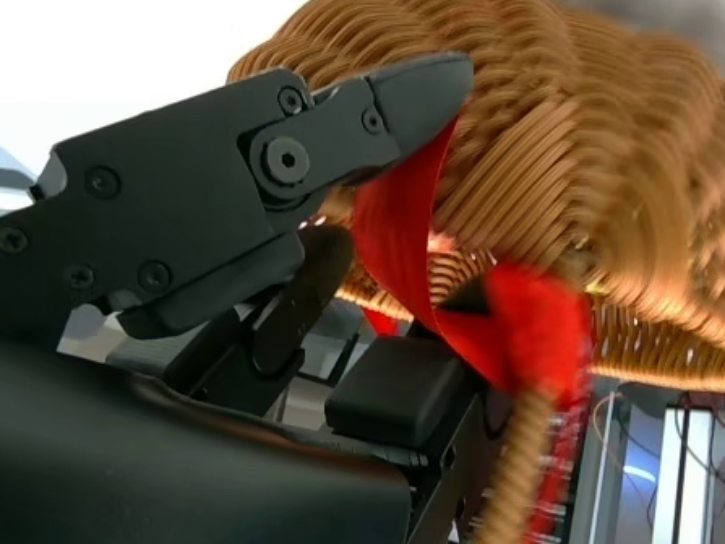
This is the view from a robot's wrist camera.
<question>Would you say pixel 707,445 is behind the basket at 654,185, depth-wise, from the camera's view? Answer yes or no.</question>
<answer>yes</answer>
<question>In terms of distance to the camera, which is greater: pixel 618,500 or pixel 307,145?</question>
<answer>pixel 618,500</answer>
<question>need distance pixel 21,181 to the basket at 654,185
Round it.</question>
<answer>44 cm</answer>
